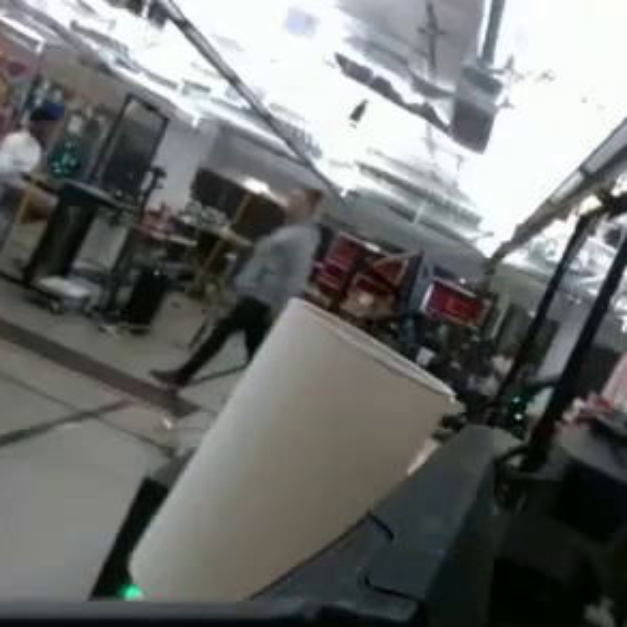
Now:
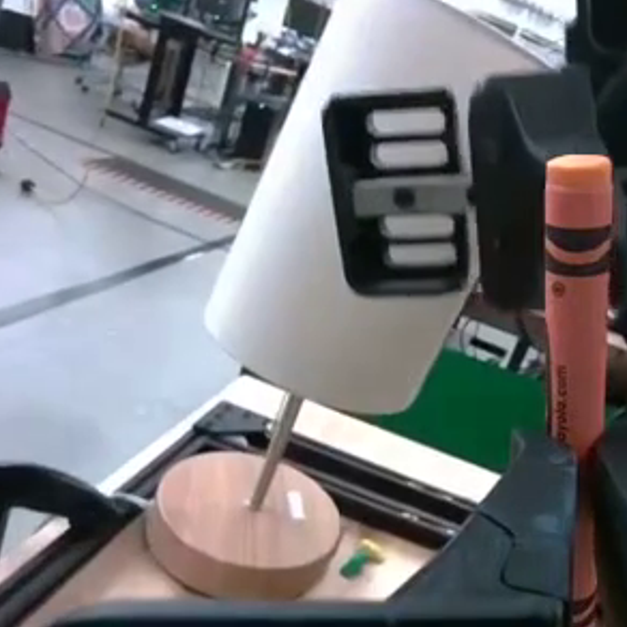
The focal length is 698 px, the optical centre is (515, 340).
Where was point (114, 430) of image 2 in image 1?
out of view
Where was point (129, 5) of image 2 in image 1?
[31, 170]
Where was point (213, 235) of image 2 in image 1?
[89, 403]
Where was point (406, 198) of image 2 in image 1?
hidden
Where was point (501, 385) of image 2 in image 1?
hidden
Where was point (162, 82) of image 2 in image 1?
[53, 244]
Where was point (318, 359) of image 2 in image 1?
hidden
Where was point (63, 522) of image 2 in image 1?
out of view
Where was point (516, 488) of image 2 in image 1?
on the gripper
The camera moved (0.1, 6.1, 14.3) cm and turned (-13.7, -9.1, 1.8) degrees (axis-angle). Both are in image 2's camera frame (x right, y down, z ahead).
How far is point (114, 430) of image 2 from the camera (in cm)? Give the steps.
Same point in image 1: out of view, so can't triangulate
Depth: about 205.2 cm
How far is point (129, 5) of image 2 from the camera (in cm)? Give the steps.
Same point in image 1: (31, 170)
Lens distortion: too large to triangulate
Depth: about 514.2 cm
